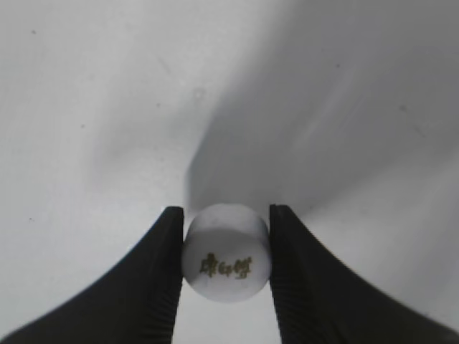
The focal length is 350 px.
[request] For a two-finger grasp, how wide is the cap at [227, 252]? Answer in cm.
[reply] I'd put it at 2.6 cm.
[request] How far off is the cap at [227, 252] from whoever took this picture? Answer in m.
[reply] The cap at [227, 252] sits about 0.104 m away.
